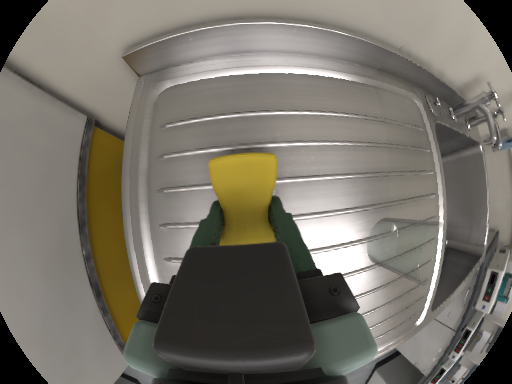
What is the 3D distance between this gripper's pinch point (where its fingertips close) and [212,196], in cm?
5.1

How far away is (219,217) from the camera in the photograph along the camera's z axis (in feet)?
0.445

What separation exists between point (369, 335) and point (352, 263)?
7.78 inches

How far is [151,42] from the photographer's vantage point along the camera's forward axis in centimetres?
14.1

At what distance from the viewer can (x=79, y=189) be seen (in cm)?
23.9

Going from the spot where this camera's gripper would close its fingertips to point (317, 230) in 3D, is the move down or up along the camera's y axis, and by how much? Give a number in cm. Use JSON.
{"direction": "down", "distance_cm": 3.4}

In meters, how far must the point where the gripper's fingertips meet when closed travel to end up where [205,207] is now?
0.057

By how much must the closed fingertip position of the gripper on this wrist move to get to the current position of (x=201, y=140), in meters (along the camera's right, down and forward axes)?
(-0.059, -0.078, 0.032)

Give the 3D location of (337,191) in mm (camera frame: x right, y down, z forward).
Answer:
(103, -1, 199)

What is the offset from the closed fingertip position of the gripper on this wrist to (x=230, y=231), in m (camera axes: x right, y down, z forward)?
(-0.013, 0.021, -0.024)

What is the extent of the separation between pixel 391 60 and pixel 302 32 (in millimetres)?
182

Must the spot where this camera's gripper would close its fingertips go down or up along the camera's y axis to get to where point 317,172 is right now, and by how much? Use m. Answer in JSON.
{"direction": "up", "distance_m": 0.037}

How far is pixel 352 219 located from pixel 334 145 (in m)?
0.100

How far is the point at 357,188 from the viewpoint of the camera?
0.200 meters

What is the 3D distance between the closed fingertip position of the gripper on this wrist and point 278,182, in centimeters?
5.1

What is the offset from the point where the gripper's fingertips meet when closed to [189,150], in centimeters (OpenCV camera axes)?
(-7.3, -6.5, 2.9)

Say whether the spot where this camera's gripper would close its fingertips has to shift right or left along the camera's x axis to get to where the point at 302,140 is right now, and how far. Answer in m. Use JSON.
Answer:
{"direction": "right", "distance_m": 0.068}

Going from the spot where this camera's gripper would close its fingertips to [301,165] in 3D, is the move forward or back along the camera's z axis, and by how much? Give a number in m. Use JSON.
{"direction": "forward", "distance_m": 0.032}

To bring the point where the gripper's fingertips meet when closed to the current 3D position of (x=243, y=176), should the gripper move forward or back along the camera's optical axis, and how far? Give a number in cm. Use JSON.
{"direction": "back", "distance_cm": 1.9}

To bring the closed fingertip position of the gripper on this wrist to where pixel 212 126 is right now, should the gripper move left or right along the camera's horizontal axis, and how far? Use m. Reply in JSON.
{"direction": "left", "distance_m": 0.046}
